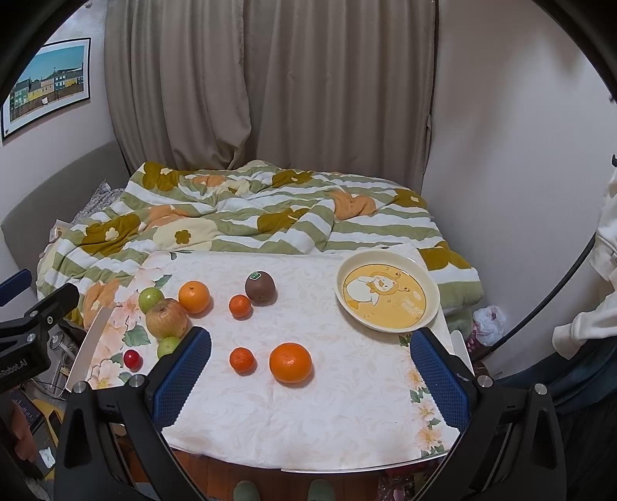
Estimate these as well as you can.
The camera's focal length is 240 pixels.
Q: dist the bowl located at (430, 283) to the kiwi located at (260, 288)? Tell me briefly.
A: They're about 12.5 in apart.
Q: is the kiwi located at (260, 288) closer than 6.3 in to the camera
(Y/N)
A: N
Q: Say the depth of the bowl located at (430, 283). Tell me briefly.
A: 16.3 in, roughly.
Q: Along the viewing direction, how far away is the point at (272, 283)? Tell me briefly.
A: Depth: 16.0 in.
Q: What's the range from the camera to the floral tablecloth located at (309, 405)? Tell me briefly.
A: It's roughly 11.0 in from the lens.
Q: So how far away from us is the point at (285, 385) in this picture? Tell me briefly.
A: Somewhere near 11.8 in.
